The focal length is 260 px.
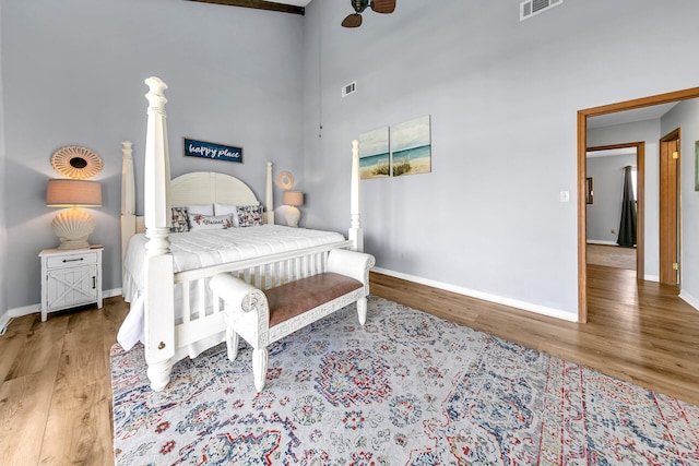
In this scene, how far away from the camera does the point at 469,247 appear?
121 inches

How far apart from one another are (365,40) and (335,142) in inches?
60.4

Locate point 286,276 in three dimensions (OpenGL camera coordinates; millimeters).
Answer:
(-539, -375, -2248)

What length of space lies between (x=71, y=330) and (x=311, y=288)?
7.15 ft

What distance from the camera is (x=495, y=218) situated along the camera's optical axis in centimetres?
284

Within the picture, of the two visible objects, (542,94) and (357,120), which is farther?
(357,120)

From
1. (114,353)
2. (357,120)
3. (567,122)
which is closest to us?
(114,353)

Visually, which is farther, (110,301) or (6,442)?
(110,301)

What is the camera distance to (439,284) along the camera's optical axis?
3342 mm

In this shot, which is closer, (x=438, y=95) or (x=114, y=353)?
(x=114, y=353)

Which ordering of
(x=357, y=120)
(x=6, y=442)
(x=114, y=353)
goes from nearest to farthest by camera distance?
(x=6, y=442), (x=114, y=353), (x=357, y=120)

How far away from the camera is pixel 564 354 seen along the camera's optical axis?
186cm

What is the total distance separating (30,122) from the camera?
2.61m

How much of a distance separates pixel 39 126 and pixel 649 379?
541 centimetres

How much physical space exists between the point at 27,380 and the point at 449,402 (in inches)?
99.5

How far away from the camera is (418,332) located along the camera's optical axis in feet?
7.18

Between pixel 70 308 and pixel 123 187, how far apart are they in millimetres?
1383

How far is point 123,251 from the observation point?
3.08 metres

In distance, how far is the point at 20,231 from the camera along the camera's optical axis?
2.61 meters

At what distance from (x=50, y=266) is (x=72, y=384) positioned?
1515 millimetres

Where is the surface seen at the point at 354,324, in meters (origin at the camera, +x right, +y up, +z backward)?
(0.04, -0.82, -2.34)

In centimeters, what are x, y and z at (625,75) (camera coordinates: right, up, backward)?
(220, 125, -209)

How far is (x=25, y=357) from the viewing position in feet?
6.07
